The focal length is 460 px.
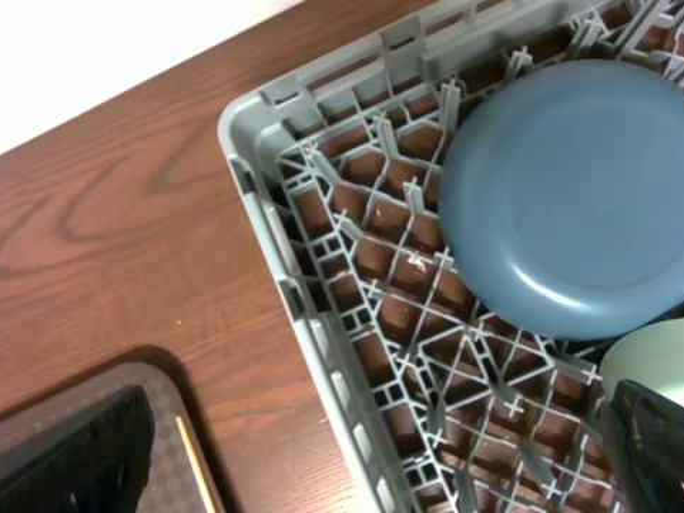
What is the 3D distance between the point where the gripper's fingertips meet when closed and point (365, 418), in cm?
26.4

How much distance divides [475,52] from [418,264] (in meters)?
0.184

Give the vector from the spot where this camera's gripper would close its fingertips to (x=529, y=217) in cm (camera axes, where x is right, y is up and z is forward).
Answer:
(11.3, 5.9, 19.0)

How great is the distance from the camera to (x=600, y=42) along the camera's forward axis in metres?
0.368

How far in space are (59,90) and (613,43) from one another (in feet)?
1.622

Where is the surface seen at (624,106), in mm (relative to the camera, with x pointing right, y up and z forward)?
(176, 93, 274)

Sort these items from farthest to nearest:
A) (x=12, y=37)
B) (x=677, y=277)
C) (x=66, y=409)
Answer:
(x=66, y=409)
(x=12, y=37)
(x=677, y=277)

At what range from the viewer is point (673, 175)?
0.271 m

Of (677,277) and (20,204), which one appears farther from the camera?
(20,204)

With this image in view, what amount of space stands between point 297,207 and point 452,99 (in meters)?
0.160

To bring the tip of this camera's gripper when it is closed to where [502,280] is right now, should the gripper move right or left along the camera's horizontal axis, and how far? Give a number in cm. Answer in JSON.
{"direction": "right", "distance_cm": 9.9}

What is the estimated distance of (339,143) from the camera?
41.5 cm

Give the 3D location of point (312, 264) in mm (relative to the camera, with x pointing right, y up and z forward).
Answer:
(-24, -7, 399)

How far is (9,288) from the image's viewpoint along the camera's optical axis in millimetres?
477

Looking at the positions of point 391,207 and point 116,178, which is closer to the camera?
point 391,207

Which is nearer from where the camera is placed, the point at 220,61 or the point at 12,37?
the point at 12,37

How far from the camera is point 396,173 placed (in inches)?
15.76

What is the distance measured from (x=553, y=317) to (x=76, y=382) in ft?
1.402

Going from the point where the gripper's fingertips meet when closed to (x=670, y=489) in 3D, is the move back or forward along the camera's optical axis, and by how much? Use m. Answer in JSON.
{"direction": "back", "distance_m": 0.024}

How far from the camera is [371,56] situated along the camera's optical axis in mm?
363

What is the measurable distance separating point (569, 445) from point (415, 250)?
0.197 metres

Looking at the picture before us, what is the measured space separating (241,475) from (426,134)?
0.340 meters

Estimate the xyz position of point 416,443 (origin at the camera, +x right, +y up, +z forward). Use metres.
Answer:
(0.061, -0.152, 0.373)

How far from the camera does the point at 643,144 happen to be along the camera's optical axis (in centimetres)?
27.3

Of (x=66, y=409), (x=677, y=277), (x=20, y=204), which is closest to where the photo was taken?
(x=677, y=277)

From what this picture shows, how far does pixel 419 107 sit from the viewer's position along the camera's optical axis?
1.322ft

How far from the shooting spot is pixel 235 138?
346 millimetres
